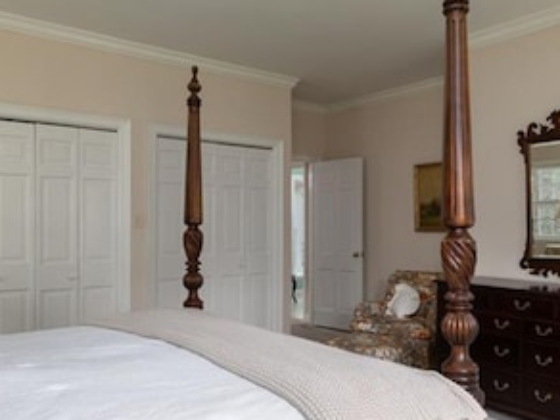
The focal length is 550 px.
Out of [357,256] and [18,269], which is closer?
[18,269]

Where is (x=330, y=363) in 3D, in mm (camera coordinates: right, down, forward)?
(168, 491, 1740)

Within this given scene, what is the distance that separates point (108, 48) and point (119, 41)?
0.11 meters

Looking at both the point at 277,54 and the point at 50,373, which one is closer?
the point at 50,373

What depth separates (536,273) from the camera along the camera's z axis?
12.0ft

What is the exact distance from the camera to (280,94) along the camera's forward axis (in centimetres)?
527

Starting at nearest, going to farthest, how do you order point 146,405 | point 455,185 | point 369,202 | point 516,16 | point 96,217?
point 146,405, point 455,185, point 516,16, point 96,217, point 369,202

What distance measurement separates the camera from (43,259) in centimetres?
413

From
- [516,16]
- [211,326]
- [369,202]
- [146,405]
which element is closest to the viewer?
[146,405]

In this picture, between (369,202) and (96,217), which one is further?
(369,202)

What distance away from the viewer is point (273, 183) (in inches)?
206

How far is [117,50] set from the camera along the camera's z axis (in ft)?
14.5

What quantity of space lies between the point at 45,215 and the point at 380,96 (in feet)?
11.0

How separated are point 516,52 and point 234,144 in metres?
2.45

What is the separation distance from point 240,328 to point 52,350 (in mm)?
718

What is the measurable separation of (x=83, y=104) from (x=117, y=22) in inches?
26.4

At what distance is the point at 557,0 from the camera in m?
3.41

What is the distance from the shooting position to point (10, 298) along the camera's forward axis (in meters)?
4.01

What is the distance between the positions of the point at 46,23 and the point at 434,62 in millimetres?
2963

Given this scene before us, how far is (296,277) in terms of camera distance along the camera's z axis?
26.7ft

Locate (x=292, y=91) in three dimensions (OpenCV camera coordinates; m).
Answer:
(0.15, -1.19, 5.66)

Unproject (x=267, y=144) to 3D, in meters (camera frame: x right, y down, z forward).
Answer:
(-0.09, -0.59, 5.19)

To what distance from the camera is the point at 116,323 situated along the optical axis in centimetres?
267
